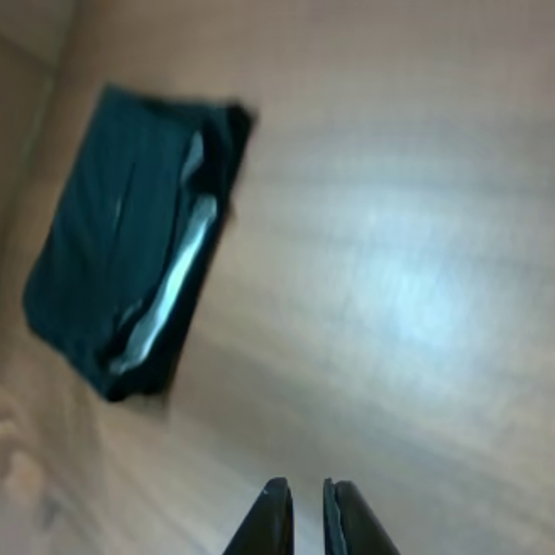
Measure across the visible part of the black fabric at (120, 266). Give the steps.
Real size: about 27.4 cm
Opposite edges: (84, 376), (176, 103)
Apparent size = sqrt((176 - 84)^2 + (376 - 103)^2) = 288 px
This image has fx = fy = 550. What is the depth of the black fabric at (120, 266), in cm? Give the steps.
Depth = focal length * real size / apparent size = 550 * 27.4 / 288 = 52.3 cm
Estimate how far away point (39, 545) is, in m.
0.576
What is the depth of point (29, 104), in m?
0.787
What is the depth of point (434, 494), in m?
0.314
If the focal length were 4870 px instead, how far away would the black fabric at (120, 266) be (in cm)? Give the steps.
Depth = focal length * real size / apparent size = 4870 * 27.4 / 288 = 463.3 cm
